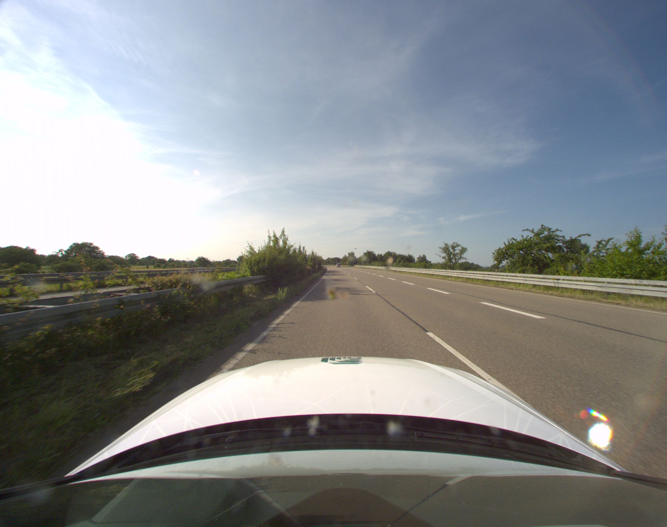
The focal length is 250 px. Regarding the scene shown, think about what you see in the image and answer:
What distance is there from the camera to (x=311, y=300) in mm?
10943

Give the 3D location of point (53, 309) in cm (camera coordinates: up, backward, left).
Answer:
(-57, -304, 347)

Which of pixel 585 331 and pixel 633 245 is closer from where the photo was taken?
pixel 585 331

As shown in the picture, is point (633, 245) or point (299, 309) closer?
point (299, 309)

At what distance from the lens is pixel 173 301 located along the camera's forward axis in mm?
4972

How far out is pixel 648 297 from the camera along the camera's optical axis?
28.6 ft

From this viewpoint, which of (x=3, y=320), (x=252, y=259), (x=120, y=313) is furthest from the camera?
(x=252, y=259)

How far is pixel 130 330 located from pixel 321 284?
51.8 ft

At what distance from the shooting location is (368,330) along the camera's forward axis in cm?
588

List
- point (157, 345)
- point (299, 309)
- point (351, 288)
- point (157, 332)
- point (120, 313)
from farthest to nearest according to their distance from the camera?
point (351, 288), point (299, 309), point (157, 332), point (157, 345), point (120, 313)

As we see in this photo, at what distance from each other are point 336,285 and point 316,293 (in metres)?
5.81

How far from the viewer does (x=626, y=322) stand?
6423 mm

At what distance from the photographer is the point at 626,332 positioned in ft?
18.2

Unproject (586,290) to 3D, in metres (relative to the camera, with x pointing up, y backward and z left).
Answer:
(-1.22, -10.83, -10.79)

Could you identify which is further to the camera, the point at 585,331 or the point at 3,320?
the point at 585,331

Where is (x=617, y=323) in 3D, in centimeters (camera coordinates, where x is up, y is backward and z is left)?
(-155, -636, -713)

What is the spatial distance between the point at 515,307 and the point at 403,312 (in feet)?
13.7

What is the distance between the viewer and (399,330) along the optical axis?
5845 millimetres

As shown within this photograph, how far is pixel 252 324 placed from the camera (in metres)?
6.55

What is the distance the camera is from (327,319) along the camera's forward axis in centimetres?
696

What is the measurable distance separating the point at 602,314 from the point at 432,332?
6160mm

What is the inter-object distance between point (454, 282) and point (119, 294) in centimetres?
2111

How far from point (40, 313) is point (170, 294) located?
6.96 ft
